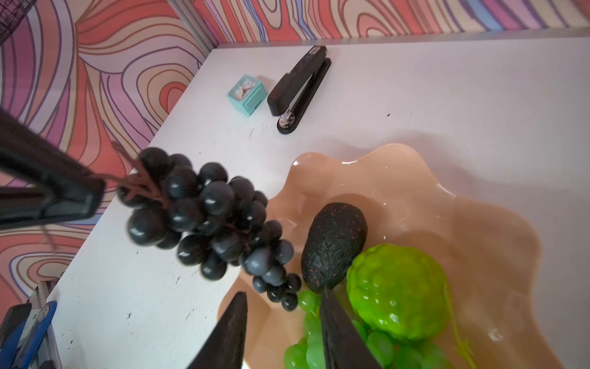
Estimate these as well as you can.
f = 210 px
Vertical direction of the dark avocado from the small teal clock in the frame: down
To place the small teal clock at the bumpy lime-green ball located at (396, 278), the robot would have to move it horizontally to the right in the image.
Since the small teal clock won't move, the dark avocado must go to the left in the image to meet it.
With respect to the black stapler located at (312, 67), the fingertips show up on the left side of the frame.
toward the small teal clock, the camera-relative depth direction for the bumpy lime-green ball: farther
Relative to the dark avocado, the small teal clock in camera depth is farther.
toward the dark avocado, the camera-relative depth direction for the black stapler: closer
